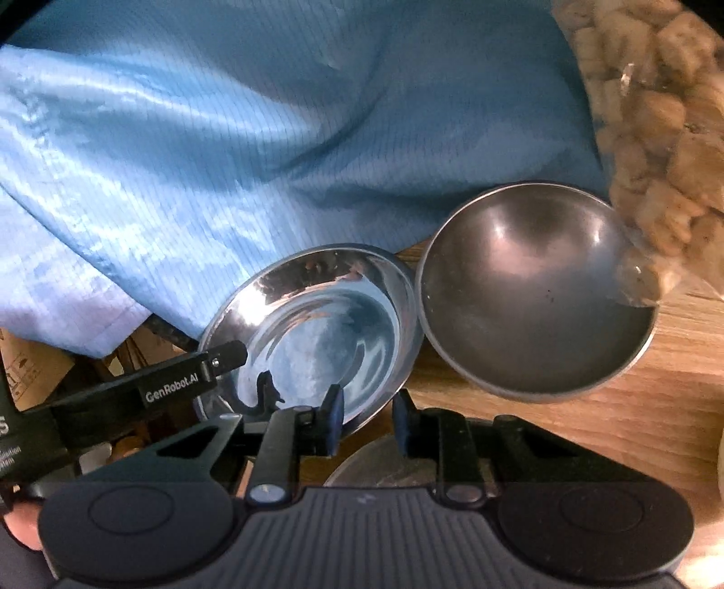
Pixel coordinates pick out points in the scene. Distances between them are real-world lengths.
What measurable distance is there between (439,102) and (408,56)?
0.120 ft

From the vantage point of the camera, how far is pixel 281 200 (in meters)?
0.256

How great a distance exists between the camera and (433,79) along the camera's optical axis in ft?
0.566

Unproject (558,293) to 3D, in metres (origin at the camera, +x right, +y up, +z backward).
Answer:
(0.097, 0.010, -0.150)

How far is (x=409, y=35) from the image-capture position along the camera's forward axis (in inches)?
5.86

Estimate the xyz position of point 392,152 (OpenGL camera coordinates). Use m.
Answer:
(0.017, 0.107, -0.206)

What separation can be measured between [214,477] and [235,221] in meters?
0.224

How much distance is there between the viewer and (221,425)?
0.084 metres

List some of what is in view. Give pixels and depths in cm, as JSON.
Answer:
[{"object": "blue garment", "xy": [249, 136], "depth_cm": 19.1}, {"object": "dull steel bowl", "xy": [539, 295], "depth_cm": 15.7}]

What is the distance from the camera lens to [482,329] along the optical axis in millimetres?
159

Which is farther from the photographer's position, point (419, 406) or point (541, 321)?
point (419, 406)

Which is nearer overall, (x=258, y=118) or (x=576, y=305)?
(x=576, y=305)

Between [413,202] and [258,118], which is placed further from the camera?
[413,202]

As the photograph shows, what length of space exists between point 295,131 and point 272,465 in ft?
0.687

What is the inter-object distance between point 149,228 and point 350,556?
0.761 feet

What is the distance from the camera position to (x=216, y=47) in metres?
0.142

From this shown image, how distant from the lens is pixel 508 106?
0.508 feet

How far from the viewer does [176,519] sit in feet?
0.140
